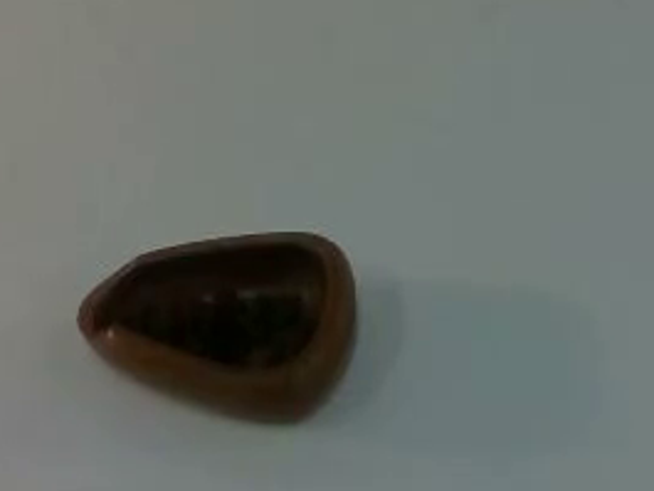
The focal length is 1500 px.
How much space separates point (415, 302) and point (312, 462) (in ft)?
0.26

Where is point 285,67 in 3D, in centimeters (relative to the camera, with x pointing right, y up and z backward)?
(-1.7, 7.4, -64.8)

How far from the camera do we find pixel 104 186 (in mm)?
603

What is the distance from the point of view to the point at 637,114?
0.61m

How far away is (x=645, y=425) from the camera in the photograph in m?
0.49

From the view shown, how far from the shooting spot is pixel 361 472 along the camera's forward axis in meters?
0.49

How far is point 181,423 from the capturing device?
51.0 centimetres

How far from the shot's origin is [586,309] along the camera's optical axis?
53.0cm

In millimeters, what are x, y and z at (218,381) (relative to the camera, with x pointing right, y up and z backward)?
(-36, -44, -496)

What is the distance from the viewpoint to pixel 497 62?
25.13 inches

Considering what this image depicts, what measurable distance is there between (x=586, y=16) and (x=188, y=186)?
0.625 ft

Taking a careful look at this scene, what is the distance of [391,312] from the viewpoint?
53.9 cm

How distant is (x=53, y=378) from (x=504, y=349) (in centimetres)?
15.7

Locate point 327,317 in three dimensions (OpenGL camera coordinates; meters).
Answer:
(0.000, -0.024, -0.505)

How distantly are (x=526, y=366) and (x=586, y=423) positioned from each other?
1.29 inches

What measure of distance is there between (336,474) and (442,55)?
0.741 ft

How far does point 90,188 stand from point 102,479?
0.15 metres

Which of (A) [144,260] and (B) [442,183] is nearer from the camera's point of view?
(A) [144,260]

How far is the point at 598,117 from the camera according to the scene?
0.61 m
